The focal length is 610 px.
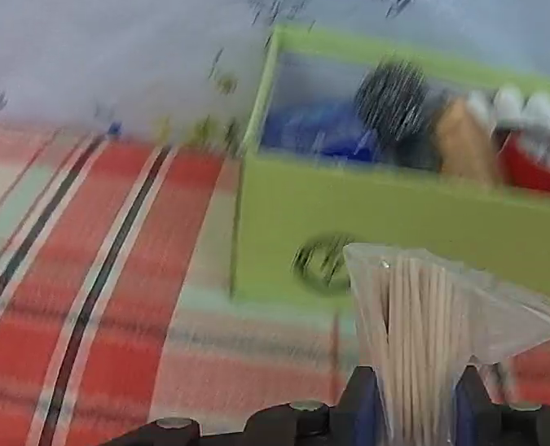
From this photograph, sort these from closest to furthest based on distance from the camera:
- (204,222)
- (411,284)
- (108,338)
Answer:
(411,284) < (108,338) < (204,222)

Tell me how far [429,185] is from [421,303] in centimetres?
11.9

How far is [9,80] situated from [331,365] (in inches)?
12.44

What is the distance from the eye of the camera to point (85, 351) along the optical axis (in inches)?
10.55

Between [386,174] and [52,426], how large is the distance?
18.0 centimetres

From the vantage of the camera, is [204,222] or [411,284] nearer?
[411,284]

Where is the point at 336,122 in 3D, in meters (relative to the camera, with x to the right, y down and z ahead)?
(0.033, -0.055, 0.330)

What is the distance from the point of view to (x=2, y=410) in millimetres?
237

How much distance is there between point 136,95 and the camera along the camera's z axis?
1.376ft

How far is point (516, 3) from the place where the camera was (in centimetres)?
36.0

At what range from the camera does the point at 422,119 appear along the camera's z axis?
0.344 m

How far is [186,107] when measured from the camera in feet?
1.388

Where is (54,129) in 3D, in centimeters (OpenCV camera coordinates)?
(-16.8, -6.8, 43.0)

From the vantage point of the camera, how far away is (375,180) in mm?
256

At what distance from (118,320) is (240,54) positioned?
200 mm

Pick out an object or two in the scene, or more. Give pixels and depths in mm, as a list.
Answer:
- lime green box (490, 244): 274 mm

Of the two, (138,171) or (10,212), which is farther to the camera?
(138,171)

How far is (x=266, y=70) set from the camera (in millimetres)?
319
